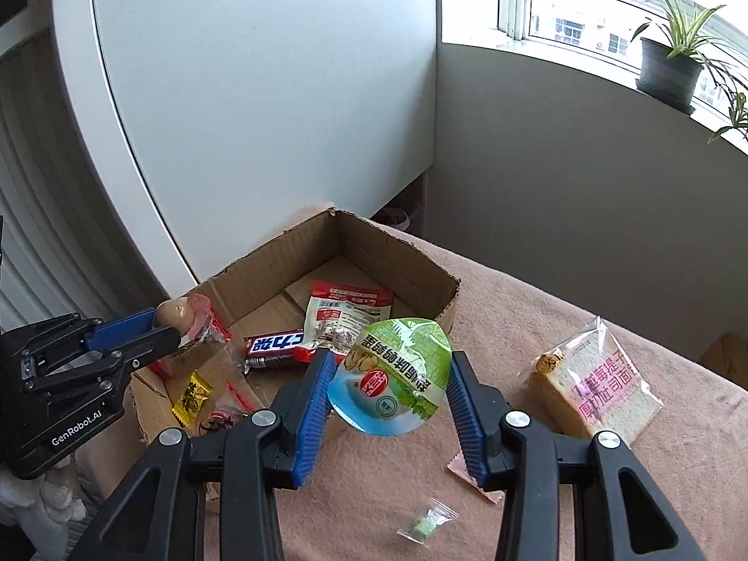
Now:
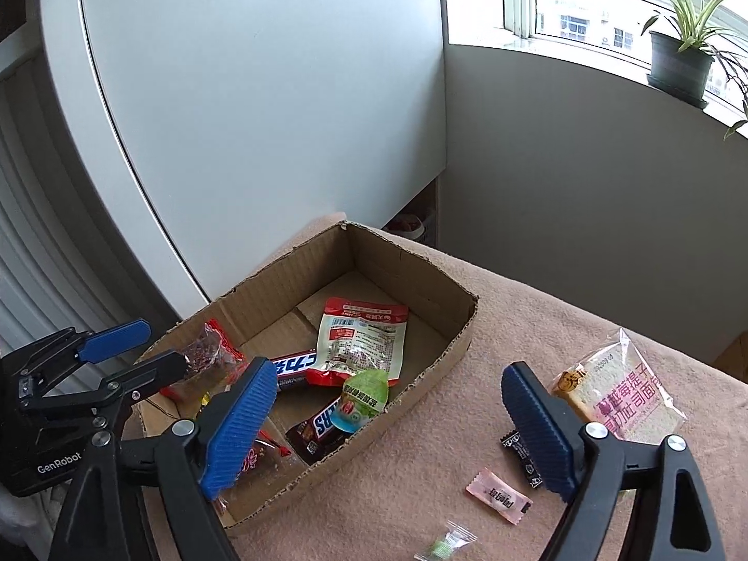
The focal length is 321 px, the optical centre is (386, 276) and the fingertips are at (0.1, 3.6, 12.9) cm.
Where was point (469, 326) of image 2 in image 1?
[450, 307]
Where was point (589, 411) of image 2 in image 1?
[566, 393]
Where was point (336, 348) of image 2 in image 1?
[323, 328]
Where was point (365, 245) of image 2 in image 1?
[353, 232]
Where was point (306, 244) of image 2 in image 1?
[296, 228]
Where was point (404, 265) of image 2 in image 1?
[390, 250]
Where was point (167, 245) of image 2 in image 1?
[162, 228]
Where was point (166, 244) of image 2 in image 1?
[161, 227]
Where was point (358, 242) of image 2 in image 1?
[346, 229]
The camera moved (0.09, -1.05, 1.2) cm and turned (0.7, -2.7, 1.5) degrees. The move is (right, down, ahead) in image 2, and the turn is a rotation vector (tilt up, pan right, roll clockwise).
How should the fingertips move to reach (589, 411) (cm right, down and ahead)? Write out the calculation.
Same point in image 1: (566, 393)
Lens distortion: too large to triangulate
Estimated depth ~ 17.7 cm
Right of the camera ~ 14.3 cm
Down from the camera ~ 9.5 cm
From the fingertips = (right, down, depth) - fingertips = (14.3, 9.5, 17.7) - (0.1, 3.6, 12.9) = (14.2, 5.9, 4.8) cm
Is that point where the fingertips would close? no
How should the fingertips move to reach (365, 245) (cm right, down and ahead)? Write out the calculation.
Same point in image 1: (353, 232)
Lens distortion: small
Corrected for the turn = (353, 232) rotated by (-0.7, 2.7, -1.5) degrees = (367, 237)
Shift in y = 237 - 245 = -8 px, too small to triangulate
Estimated depth ~ 31.1 cm
Right of the camera = (x - centre x) * depth / focal length = (365 - 386) * 31.1 / 321 = -2.0 cm
Down from the camera = (y - centre y) * depth / focal length = (245 - 276) * 31.1 / 321 = -3.0 cm
From the fingertips = (right, down, depth) - fingertips = (-2.0, -3.0, 31.1) - (0.1, 3.6, 12.9) = (-2.1, -6.6, 18.2) cm
Is that point where the fingertips would close? no
